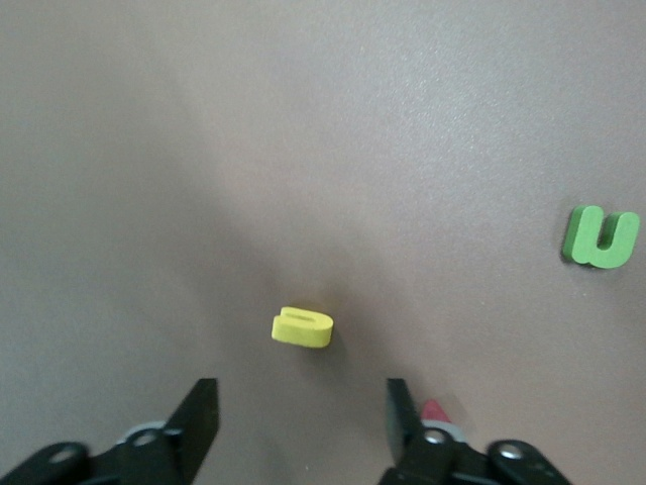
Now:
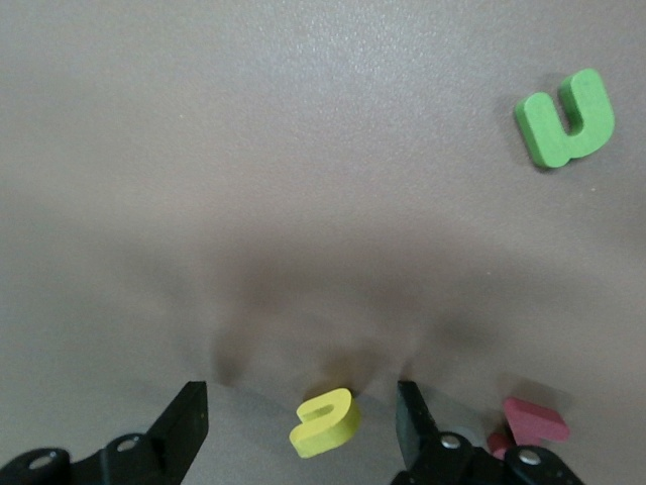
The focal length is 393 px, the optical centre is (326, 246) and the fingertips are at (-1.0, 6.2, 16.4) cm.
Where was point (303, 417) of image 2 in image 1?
[285, 314]
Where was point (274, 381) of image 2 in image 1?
[281, 276]
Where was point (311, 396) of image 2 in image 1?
[298, 306]
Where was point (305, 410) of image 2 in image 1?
[289, 311]
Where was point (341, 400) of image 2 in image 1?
[323, 320]
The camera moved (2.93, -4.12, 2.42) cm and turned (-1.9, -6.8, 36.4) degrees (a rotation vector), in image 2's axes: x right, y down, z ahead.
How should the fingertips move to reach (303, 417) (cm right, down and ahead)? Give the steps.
In image 1: (285, 314)
Lens distortion: small
With the camera's turn undone = (285, 314) rotated by (1.9, 6.8, -36.4) degrees = (373, 298)
Disparity in y = 298 - 417 = -119 px
Pixels from centre = 298 - 246 = 52 px
Depth = (focal length × move down - pixels from centre × move ahead) / disparity = (393 × (-4.12) - 52 × 2.42) / (-119) = (-1619.16 - 125.84) / (-119) = -1745 / (-119) = 14.7 cm
Right of the camera = (x - centre x) × depth / focal length = (303 - 326) × 14.7 / 393 = -0.9 cm
Down from the camera = (y - centre y) × depth / focal length = (417 - 246) × 14.7 / 393 = 6.4 cm
Offset = (right, down, depth) - fingertips = (-0.9, 6.4, 14.7) - (-1.0, 6.2, 16.4) = (0.1, 0.2, -1.7) cm
Would the fingertips close on that exact spot? yes
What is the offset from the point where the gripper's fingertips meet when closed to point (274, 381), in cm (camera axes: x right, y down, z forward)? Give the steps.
In image 1: (281, 276)
Lens distortion: small
With the camera's turn undone = (281, 276) rotated by (1.9, 6.8, -36.4) degrees = (347, 270)
Disparity in y = 270 - 381 = -111 px
Pixels from centre = 270 - 246 = 24 px
Depth = (focal length × move down - pixels from centre × move ahead) / disparity = (393 × (-4.12) - 24 × 2.42) / (-111) = (-1619.16 - 58.08) / (-111) = -1677.24 / (-111) = 15.1 cm
Right of the camera = (x - centre x) × depth / focal length = (274 - 326) × 15.1 / 393 = -2.0 cm
Down from the camera = (y - centre y) × depth / focal length = (381 - 246) × 15.1 / 393 = 5.2 cm
Offset = (right, down, depth) - fingertips = (-2.0, 5.2, 15.1) - (-1.0, 6.2, 16.4) = (-1.0, -1.0, -1.3) cm
Would the fingertips close on that exact spot? maybe
